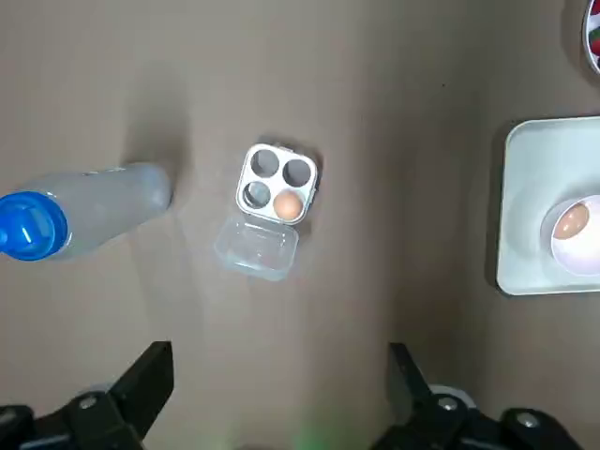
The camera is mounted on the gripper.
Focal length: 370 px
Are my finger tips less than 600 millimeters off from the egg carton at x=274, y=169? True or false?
True
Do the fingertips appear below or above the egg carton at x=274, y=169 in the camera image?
Below
